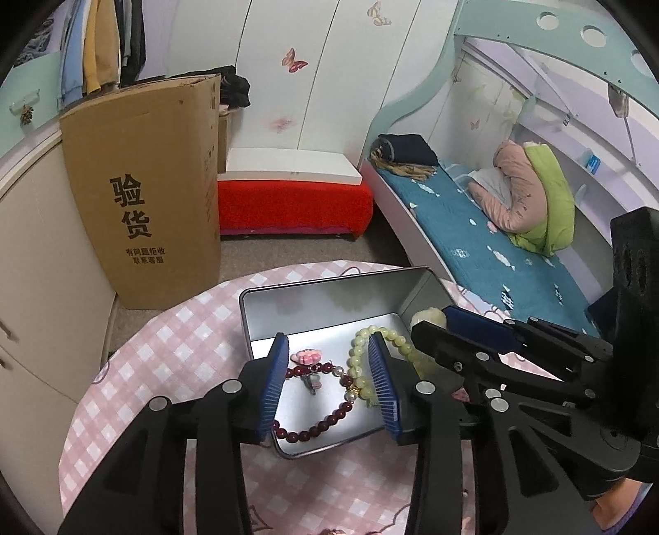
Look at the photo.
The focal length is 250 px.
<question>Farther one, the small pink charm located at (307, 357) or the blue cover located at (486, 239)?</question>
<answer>The blue cover.</answer>
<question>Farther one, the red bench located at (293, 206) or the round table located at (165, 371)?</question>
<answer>The red bench.</answer>
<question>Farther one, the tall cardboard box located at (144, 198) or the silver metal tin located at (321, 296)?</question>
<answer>The tall cardboard box.</answer>
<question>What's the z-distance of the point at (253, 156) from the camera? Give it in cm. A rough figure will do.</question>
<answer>About 112 centimetres.</answer>
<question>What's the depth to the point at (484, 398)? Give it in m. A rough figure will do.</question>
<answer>About 0.07 metres.</answer>
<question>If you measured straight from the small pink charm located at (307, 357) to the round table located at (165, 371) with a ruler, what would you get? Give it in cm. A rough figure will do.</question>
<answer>About 11 centimetres.</answer>
